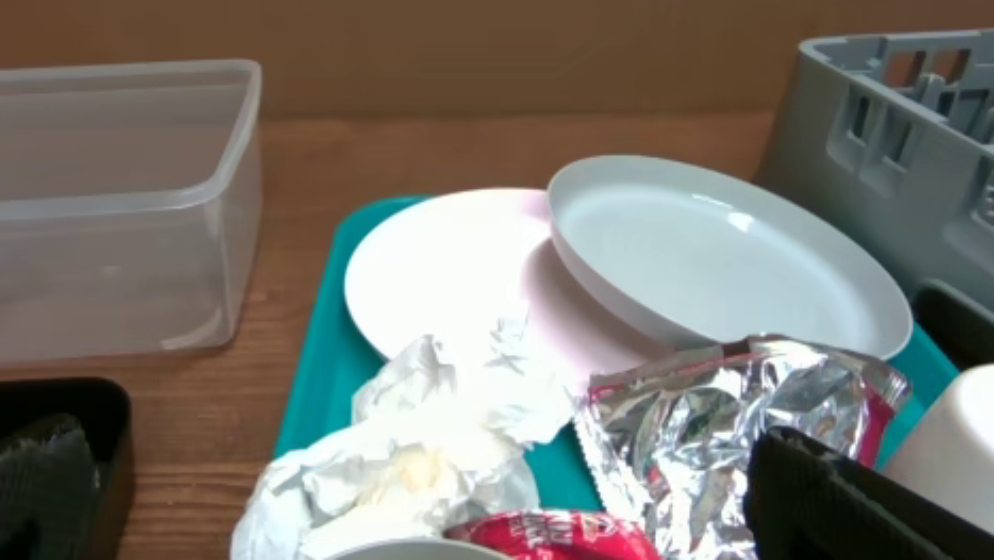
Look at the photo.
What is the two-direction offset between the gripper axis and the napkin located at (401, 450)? left: 0.7 centimetres; down: 11.2 centimetres
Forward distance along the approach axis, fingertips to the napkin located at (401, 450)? 11.1 centimetres
